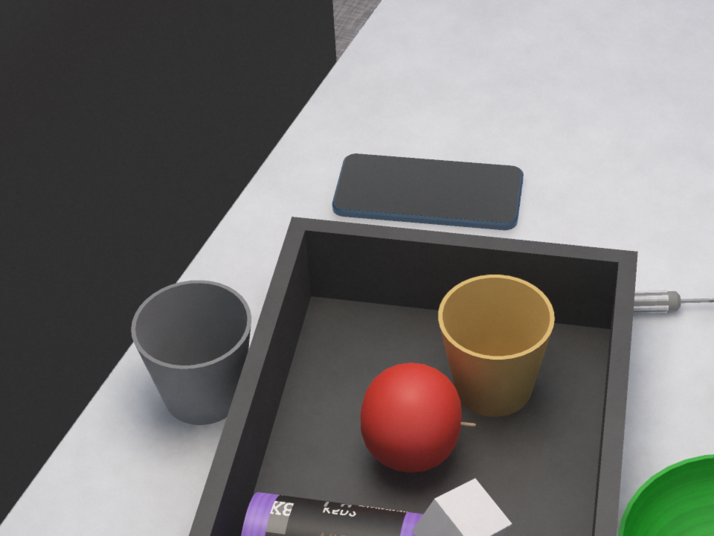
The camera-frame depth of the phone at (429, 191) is 1201 mm.
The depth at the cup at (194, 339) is 1068 mm.
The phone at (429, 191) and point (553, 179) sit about 108 mm from each other.
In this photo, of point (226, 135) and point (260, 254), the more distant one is point (226, 135).
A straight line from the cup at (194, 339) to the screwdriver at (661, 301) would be 356 mm long.
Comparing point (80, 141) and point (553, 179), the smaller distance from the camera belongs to point (553, 179).
